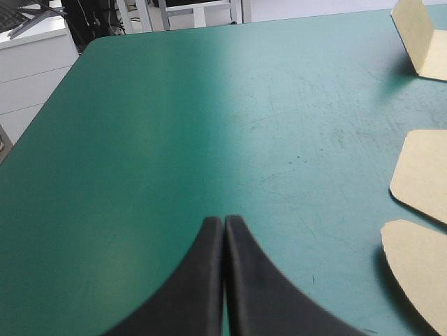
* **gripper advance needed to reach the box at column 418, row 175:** 20.2 centimetres
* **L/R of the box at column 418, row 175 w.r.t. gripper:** right
